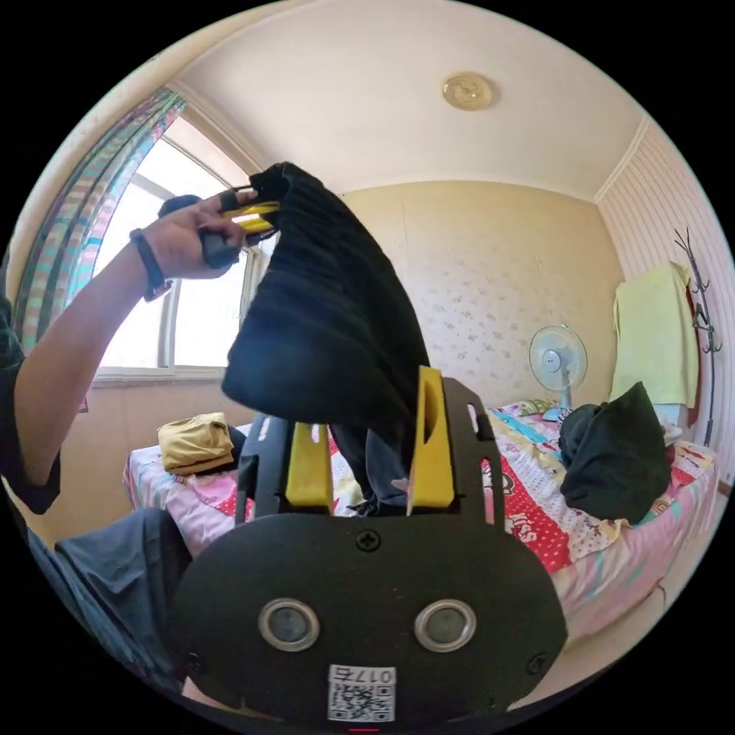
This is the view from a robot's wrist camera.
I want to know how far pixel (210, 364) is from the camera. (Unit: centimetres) Approximately 155 cm.
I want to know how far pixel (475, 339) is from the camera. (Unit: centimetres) Approximately 177 cm.
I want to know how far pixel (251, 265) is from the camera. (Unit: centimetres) Approximately 196 cm.
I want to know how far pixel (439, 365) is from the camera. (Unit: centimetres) Approximately 184 cm.
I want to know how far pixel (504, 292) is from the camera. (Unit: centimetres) Approximately 169 cm.
